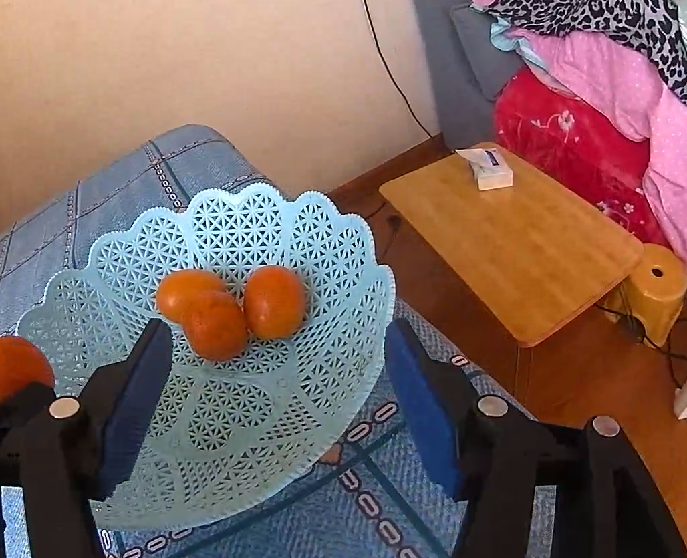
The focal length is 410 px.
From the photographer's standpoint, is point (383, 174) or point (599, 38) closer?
point (599, 38)

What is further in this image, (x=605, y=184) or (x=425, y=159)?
(x=425, y=159)

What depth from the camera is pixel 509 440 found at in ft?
0.245

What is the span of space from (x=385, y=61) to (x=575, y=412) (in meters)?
1.202

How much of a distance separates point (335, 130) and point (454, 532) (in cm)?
133.0

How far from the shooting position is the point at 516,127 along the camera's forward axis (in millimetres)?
1128

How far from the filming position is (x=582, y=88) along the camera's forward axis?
2.931 ft

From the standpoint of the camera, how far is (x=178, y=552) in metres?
0.148

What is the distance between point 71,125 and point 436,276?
3.621 ft

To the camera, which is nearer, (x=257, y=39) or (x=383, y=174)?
(x=257, y=39)

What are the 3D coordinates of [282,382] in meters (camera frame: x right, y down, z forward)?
(-0.030, 0.054, 0.208)

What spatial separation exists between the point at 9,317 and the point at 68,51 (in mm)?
885

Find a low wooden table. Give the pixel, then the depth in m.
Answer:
[514,246], 0.806 m

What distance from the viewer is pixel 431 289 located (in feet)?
3.634

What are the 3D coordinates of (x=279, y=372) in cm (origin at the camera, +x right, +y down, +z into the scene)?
(-3.3, 5.0, 21.2)

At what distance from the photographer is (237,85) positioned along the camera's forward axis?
1.076m

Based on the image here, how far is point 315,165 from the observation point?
4.479 ft

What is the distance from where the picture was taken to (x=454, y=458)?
0.252ft
